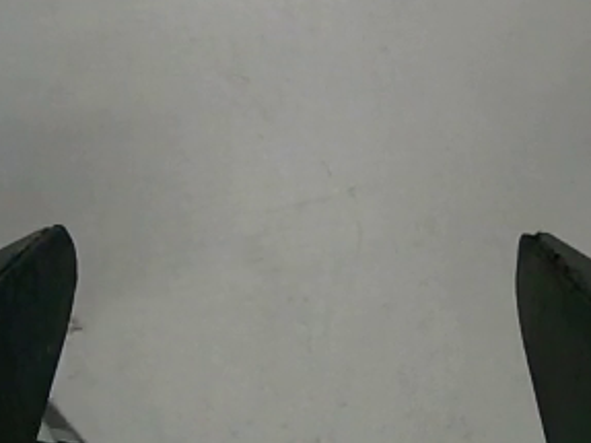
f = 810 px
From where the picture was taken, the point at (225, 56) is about thirty-two centimetres away.
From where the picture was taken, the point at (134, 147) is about thirty centimetres away.
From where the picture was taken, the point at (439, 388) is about forty-five centimetres away.
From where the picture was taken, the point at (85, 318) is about thirty-one centimetres away.
